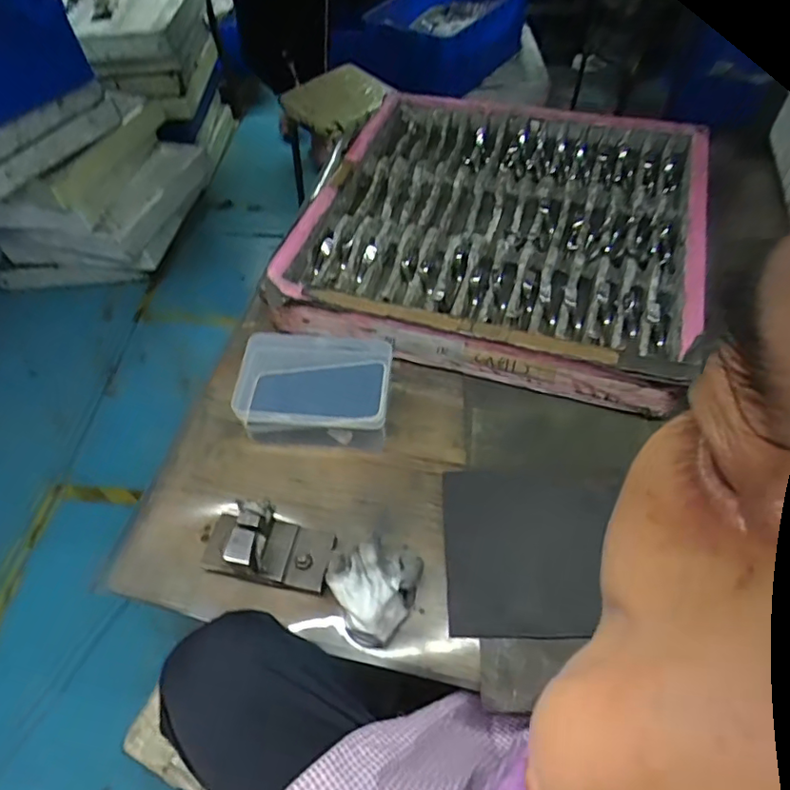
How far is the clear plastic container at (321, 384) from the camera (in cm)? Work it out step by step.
Endpoints: (233, 392), (388, 392)
Physical size ≈ 19.0 cm
Size in the image = 388 − 233 = 155 px
Focal length ≈ 560 px
Depth = focal length × physical size / size in the image = 560 × 19.0 / 155 = 68.6 cm
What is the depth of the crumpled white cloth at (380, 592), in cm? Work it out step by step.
Endpoints: (374, 536), (374, 648)
Physical size ≈ 10.9 cm
Size in the image = 648 − 536 = 112 px
Depth = focal length × physical size / size in the image = 560 × 10.9 / 112 = 54.5 cm
